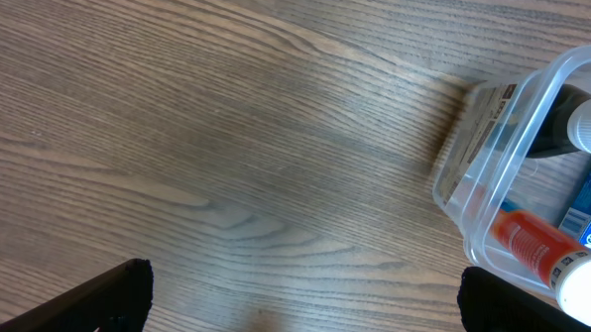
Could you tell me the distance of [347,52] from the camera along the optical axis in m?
0.254

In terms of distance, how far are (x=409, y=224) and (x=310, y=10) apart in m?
0.197

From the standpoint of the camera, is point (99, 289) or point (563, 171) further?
point (563, 171)

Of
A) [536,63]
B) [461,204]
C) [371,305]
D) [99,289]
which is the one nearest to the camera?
[99,289]

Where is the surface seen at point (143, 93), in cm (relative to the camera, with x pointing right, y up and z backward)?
(-12.6, 6.0, -27.0)

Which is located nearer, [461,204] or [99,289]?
[99,289]

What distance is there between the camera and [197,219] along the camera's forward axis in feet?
0.953

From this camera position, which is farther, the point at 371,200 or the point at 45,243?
the point at 45,243

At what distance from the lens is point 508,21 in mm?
243

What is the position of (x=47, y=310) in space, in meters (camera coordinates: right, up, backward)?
(-0.049, -0.028, -0.064)

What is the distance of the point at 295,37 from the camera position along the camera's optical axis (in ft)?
0.834

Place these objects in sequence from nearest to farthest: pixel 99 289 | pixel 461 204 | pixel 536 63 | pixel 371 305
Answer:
1. pixel 99 289
2. pixel 461 204
3. pixel 536 63
4. pixel 371 305

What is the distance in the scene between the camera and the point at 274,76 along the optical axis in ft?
0.857

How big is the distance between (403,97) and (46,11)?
0.969 feet

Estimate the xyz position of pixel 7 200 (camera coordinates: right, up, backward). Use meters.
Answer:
(-0.261, -0.032, -0.297)

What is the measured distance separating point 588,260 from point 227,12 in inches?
10.63

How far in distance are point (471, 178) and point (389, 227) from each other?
100mm

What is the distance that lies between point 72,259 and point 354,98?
29.7 centimetres

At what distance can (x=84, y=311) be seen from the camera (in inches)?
2.72

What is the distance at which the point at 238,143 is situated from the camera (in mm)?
274

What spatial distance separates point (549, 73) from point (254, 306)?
0.943 feet

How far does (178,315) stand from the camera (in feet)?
1.023

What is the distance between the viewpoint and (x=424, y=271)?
0.950 ft
